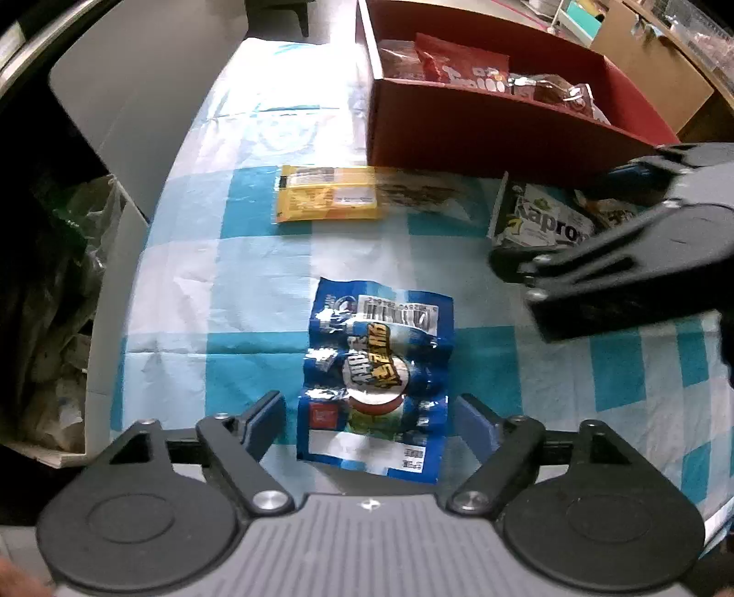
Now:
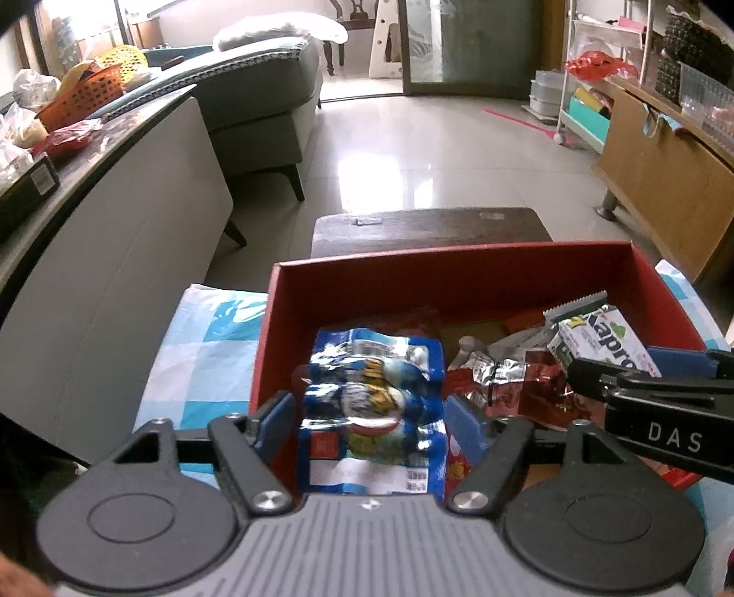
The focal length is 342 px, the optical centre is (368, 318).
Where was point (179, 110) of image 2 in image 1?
out of view
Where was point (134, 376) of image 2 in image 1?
[167, 126]
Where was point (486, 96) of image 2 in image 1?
out of view
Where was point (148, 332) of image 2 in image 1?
[182, 96]
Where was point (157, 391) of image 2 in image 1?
[229, 84]
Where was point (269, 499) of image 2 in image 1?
on the gripper
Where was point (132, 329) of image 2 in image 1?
[172, 86]
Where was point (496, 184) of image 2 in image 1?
hidden
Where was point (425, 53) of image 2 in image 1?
out of view
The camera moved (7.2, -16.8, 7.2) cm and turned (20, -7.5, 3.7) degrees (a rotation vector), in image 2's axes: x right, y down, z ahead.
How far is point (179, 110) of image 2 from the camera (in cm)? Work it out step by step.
Same point in image 1: out of view, so can't triangulate
Estimated depth ~ 42.4 cm
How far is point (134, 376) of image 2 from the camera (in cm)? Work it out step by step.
Same point in image 1: (167, 126)
Lens distortion: too large to triangulate
Estimated depth ~ 34.4 cm
